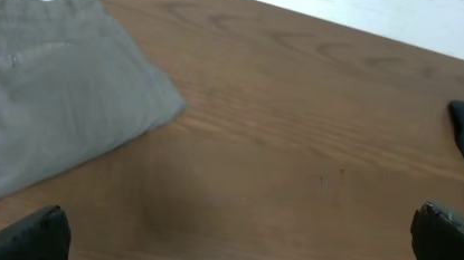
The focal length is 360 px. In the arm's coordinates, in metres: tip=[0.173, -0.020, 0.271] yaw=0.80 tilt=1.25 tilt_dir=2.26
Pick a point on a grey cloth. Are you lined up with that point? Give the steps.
Grey cloth: at (24, 85)
Going straight down, the gripper lands: below the picture
Error right in the picture: about -0.170 m
Error up in the picture: about 0.244 m
Picture right, in the arm's axes = (cos(yaw), sin(yaw)) = (cos(0.80), sin(0.80)) = (0.697, 0.717)
Picture up, in the arm's axes = (-sin(yaw), cos(yaw)) = (-0.717, 0.697)
Move = error right * picture right + error up * picture up = -0.170 * (0.697, 0.717) + 0.244 * (-0.717, 0.697) = (-0.293, 0.048) m
Goal = tip + move = (0.173, -0.020) + (-0.293, 0.048) = (-0.120, 0.028) m
Distance to move = sqrt((-0.293)^2 + 0.048^2) = 0.297 m
Lined up (within 0.02 m)? 0.297 >= 0.02, so no
